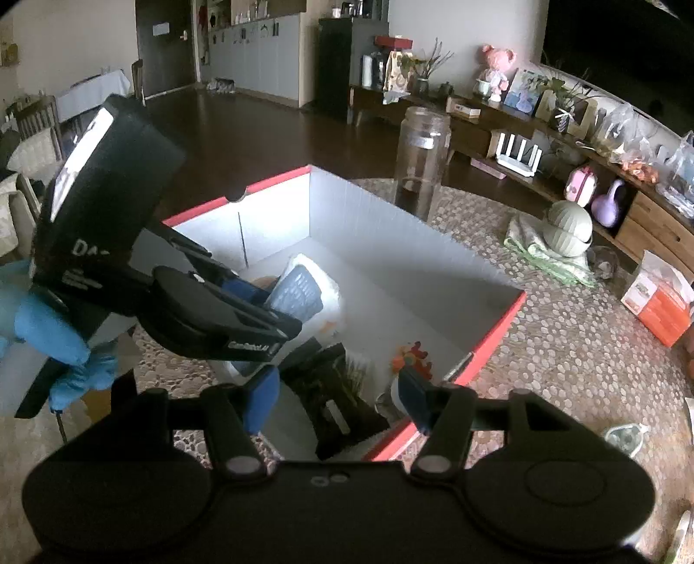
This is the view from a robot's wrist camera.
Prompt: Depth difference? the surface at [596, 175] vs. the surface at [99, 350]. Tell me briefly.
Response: Depth difference is 105.6 cm.

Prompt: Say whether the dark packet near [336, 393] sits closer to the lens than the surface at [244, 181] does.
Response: yes

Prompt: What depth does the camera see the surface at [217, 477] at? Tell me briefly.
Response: Looks like 5.2 cm.

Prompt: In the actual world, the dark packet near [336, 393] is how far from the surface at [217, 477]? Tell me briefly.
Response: Just about 18.5 cm.

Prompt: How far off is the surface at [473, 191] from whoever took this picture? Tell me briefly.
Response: Approximately 164.2 cm.

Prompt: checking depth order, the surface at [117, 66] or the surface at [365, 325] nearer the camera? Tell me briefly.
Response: The surface at [365, 325] is in front.

